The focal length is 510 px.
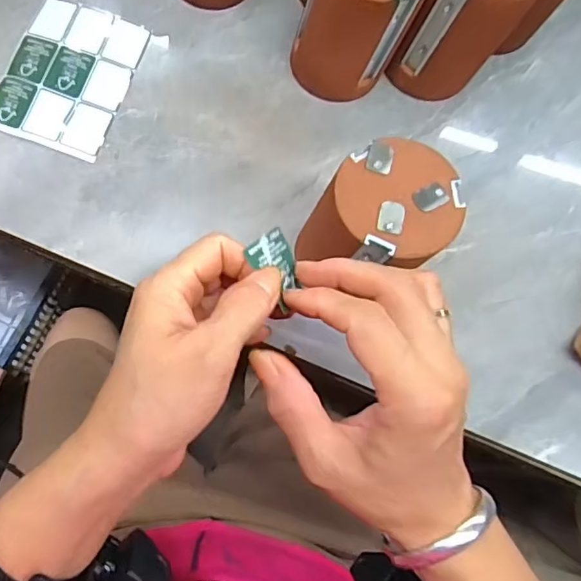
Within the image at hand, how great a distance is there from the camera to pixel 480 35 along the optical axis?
0.437 metres

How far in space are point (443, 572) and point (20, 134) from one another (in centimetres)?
41.5

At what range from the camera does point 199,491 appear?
44.1 centimetres

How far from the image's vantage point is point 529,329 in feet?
1.445

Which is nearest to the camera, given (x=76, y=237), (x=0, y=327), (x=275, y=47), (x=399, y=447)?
(x=399, y=447)

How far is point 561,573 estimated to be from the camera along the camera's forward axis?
113.0 cm

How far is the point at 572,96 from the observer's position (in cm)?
51.5

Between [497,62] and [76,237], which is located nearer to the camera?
[76,237]

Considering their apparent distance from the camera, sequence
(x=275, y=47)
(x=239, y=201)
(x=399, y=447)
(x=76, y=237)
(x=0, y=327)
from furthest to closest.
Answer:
(x=0, y=327)
(x=275, y=47)
(x=239, y=201)
(x=76, y=237)
(x=399, y=447)

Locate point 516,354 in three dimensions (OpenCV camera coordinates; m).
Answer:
(0.162, 0.052, 0.431)

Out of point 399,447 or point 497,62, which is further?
point 497,62

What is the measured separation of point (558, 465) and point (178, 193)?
0.348 metres

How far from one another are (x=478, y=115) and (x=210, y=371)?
376 millimetres

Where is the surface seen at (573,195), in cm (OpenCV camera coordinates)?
(21.9, -7.3, 48.6)

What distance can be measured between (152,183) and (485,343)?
289 mm

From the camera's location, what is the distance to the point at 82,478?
20.8 cm

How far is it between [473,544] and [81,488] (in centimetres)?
19.3

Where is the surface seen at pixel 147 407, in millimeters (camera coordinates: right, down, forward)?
(-64, 52, 209)

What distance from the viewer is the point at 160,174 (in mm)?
406

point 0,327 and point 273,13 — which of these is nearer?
point 273,13

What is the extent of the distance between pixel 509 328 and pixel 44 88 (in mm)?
421

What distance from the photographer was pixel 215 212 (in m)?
0.409

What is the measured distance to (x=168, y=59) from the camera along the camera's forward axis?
0.441 meters
